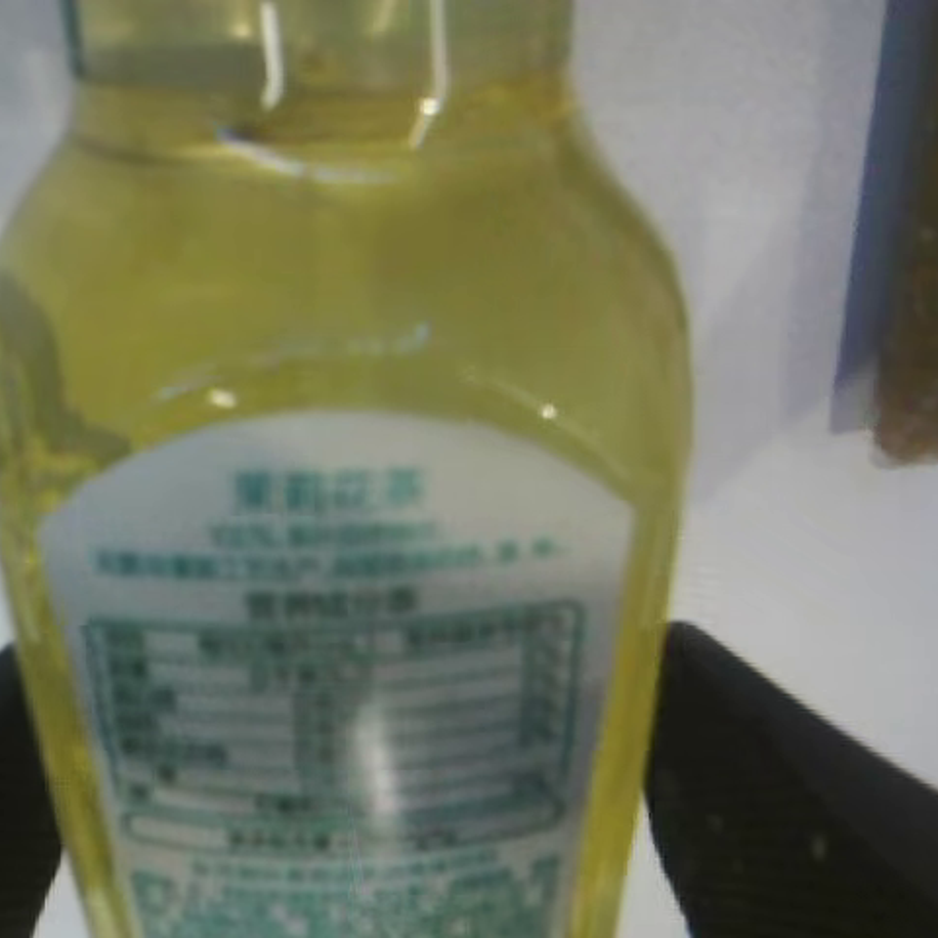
Question: Distance and direction, both horizontal and vertical, from the gripper's aim to the bottle located at (284, 616)?
Answer: Slide 0.2 inches to the left and 1.4 inches up.

Question: Depth estimate for the bottle located at (284, 616), please.
Answer: That's 2.8 inches.

